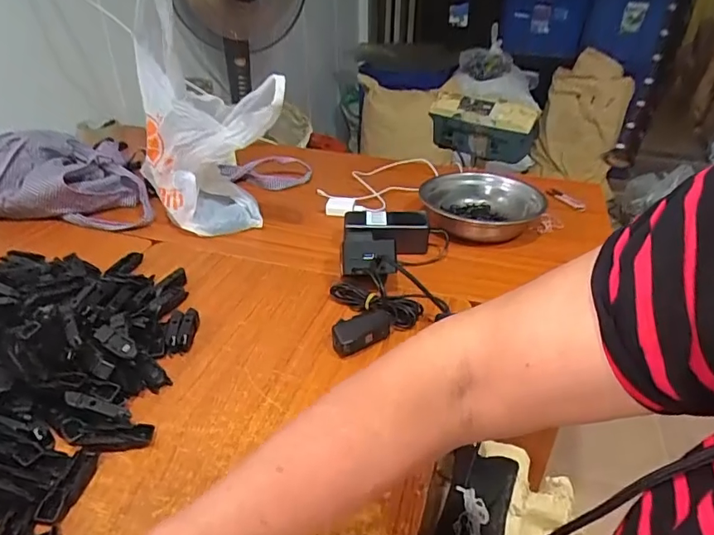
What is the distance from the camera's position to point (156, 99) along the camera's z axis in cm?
72.6

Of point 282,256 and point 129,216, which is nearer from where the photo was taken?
point 282,256

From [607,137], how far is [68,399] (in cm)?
220.0

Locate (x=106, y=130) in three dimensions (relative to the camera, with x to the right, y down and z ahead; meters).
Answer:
(-0.588, -0.321, 1.154)

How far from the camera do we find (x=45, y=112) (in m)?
1.156

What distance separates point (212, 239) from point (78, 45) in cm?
72.4

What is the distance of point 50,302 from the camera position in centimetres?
57.2

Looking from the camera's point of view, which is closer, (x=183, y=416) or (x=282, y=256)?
(x=183, y=416)

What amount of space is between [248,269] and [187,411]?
0.259m

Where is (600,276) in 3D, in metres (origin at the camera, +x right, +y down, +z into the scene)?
(0.117, 0.004, 0.236)

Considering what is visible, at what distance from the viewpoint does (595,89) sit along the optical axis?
2140 mm

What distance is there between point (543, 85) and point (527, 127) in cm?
167.1

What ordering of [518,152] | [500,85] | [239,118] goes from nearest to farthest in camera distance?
[239,118]
[518,152]
[500,85]

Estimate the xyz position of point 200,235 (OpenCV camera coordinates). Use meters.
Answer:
(-0.251, -0.051, 0.789)

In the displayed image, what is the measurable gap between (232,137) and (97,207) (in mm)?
296

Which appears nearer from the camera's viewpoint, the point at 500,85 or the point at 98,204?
the point at 98,204

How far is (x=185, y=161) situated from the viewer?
0.769 m

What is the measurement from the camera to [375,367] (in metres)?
0.309

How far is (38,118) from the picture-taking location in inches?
45.70

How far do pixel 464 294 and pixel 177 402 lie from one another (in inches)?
14.69

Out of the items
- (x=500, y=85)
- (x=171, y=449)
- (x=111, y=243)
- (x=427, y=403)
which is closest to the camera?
(x=427, y=403)

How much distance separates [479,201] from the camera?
2.852ft

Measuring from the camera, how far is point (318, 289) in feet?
2.183
